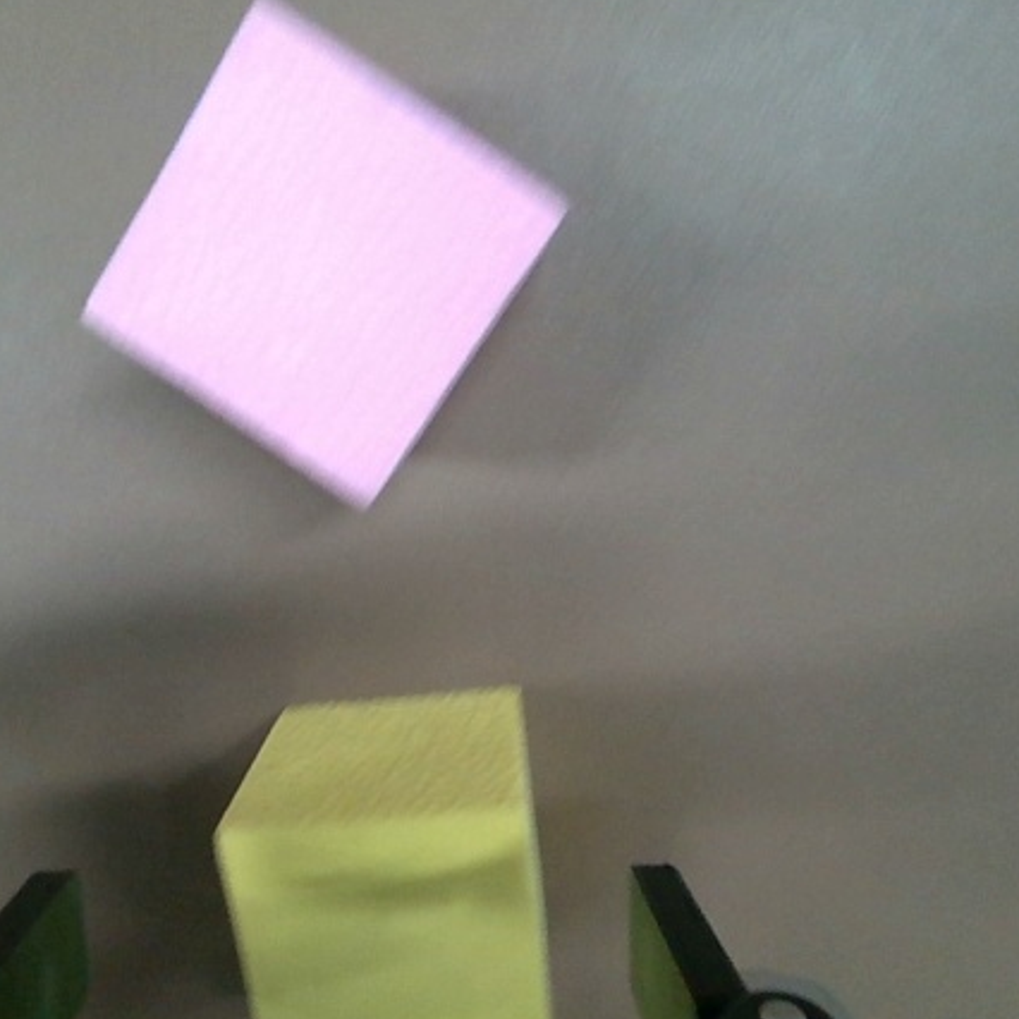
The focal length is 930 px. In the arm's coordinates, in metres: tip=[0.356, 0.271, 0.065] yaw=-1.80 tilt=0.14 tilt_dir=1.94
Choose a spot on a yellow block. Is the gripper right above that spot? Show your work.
Yellow block: pixel (379, 824)
Spot straight below the gripper: (360, 876)
Offset right in the picture ≈ 0.004 m
Offset up in the picture ≈ 0.010 m
Picture right, in the arm's axes = (cos(yaw), sin(yaw)) = (cos(-1.80), sin(-1.80)) = (-0.227, -0.974)
Picture up, in the arm's axes = (-sin(yaw), cos(yaw)) = (0.974, -0.227)
Move = offset right × picture right + offset up × picture up = 0.004 × (-0.227, -0.974) + 0.010 × (0.974, -0.227) = (0.009, -0.006) m
Target = tip + move = (0.356, 0.271) + (0.009, -0.006) = (0.365, 0.265) m
Length of the move = √(0.009² + (-0.006)²) = 0.011 m
Lined up (within 0.02 m)? 0.011 < 0.02, so yes
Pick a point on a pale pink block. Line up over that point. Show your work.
Pale pink block: pixel (326, 249)
Spot straight below the gripper: (360, 876)
Offset right in the picture ≈ -0.004 m
Offset up in the picture ≈ 0.108 m
Picture right, in the arm's axes = (cos(yaw), sin(yaw)) = (cos(-1.80), sin(-1.80)) = (-0.227, -0.974)
Picture up, in the arm's axes = (-sin(yaw), cos(yaw)) = (0.974, -0.227)
Move = offset right × picture right + offset up × picture up = -0.004 × (-0.227, -0.974) + 0.108 × (0.974, -0.227) = (0.106, -0.021) m
Target = tip + move = (0.356, 0.271) + (0.106, -0.021) = (0.462, 0.250) m
Length of the move = √(0.106² + (-0.021)²) = 0.108 m
Lined up to begin with (within 0.02 m)? 0.108 ≥ 0.02, so no
